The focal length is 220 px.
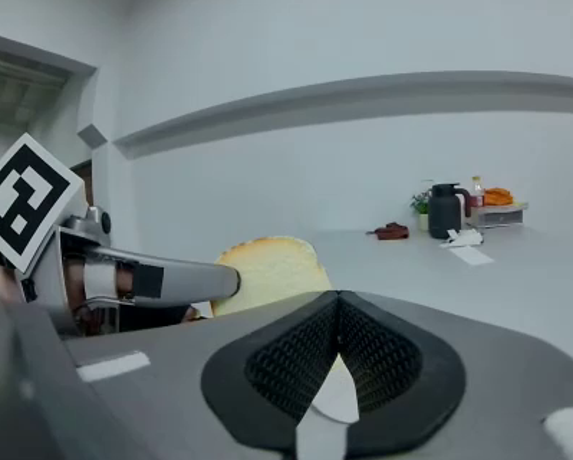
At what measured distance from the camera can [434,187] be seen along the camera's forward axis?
69.8 cm

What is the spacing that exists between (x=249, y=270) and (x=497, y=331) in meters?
0.182

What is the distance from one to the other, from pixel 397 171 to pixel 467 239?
46.0 centimetres

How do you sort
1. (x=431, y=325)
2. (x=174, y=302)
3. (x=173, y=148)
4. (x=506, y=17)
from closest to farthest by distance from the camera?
1. (x=431, y=325)
2. (x=174, y=302)
3. (x=506, y=17)
4. (x=173, y=148)

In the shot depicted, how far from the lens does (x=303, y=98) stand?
38.40 inches

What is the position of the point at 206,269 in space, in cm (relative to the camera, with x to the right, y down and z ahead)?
(-6.2, 3.1, 17.2)

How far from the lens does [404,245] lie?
2.410 feet

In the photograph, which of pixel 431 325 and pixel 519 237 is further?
pixel 519 237

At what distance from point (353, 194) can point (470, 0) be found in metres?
1.182

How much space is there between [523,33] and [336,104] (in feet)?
3.464

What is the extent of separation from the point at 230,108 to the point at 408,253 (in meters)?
1.141

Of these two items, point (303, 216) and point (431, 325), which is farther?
point (303, 216)

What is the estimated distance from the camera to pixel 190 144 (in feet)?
4.322

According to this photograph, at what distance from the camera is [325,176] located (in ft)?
3.396

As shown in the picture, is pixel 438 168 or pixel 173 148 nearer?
pixel 438 168

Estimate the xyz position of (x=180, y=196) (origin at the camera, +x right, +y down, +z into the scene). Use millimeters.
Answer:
(-713, -199, 1434)

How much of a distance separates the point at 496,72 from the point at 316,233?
3.827 feet

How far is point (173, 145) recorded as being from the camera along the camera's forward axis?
4.532 ft

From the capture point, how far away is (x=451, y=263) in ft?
1.673

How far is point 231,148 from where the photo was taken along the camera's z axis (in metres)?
1.202

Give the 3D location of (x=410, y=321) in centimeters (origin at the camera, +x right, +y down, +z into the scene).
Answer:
(4.8, 4.0, 7.9)

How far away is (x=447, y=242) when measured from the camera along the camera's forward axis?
2.143 ft

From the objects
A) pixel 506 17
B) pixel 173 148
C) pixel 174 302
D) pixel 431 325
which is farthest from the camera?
pixel 173 148
